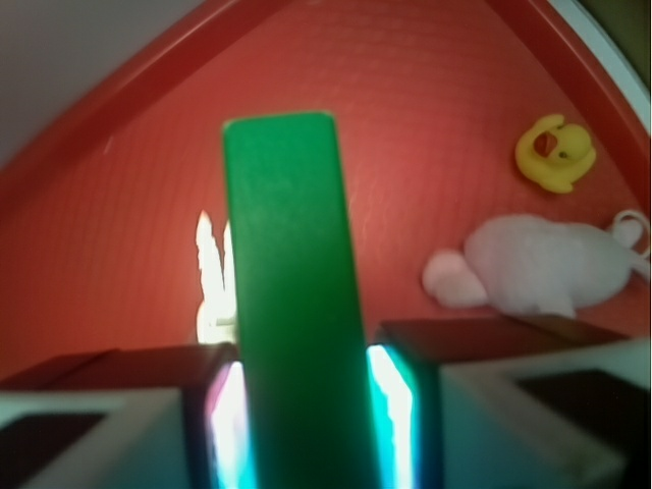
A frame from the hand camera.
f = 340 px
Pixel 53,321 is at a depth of 0.182 metres.
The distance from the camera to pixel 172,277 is 0.177 metres.
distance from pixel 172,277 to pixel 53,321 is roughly 0.078 metres
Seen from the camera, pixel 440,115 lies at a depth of 0.168 metres.
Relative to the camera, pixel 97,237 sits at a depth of 0.182 metres.
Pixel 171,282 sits 0.177 metres from the camera.
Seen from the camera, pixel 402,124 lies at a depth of 0.170 metres.
